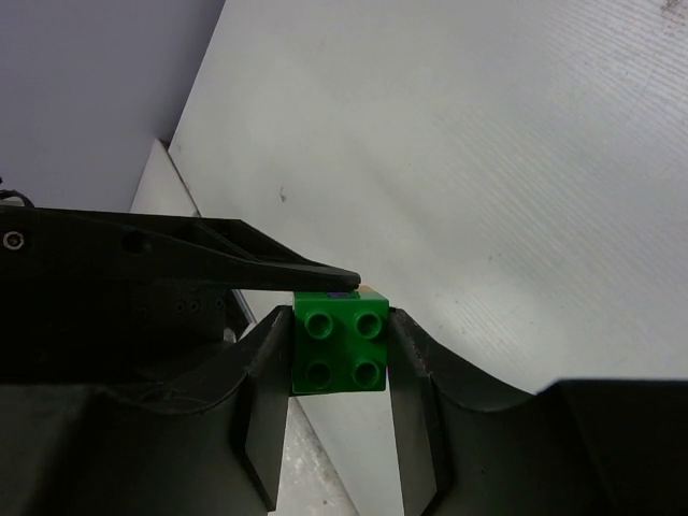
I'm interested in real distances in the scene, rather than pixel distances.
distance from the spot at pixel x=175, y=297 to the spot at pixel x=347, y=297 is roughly 84 mm
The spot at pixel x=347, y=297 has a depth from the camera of 144 mm.
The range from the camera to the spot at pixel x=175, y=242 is 149 mm.
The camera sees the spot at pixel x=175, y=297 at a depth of 184 mm.
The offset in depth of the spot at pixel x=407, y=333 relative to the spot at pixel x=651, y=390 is 79 mm.
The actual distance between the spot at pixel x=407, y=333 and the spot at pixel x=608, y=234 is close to 208 mm.
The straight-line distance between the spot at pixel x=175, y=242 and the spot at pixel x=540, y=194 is 238 mm.
